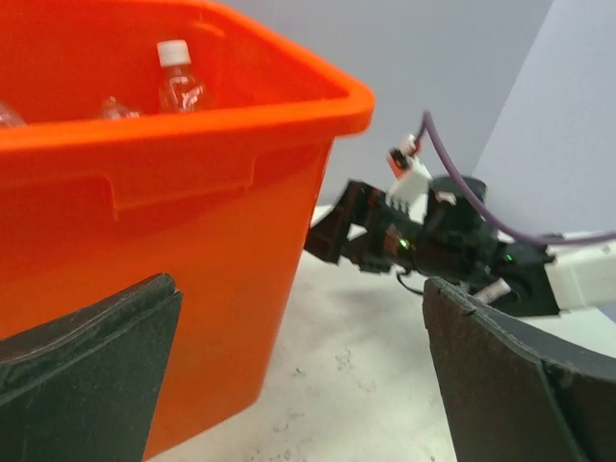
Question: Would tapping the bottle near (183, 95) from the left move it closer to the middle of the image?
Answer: yes

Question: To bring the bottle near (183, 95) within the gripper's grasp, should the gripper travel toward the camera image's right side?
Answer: no

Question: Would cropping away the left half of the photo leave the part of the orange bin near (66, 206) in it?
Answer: no

